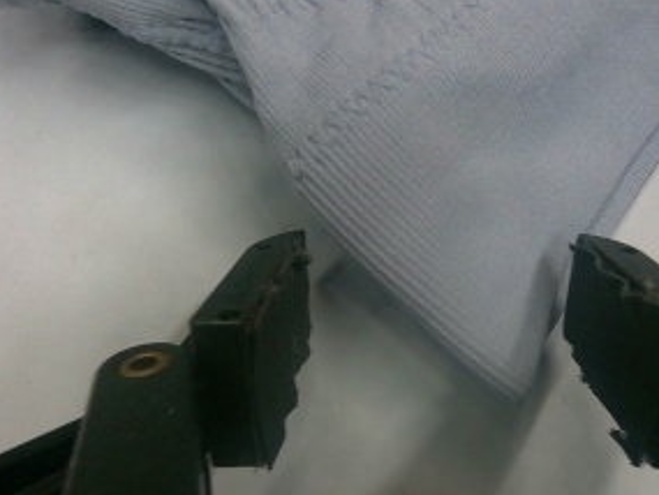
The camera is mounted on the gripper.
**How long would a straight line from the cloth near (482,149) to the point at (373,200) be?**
Just about 29 millimetres.

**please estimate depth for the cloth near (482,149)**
Close to 104 millimetres.

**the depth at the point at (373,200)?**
93 millimetres, roughly.

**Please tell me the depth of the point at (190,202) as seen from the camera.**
Roughly 121 millimetres.

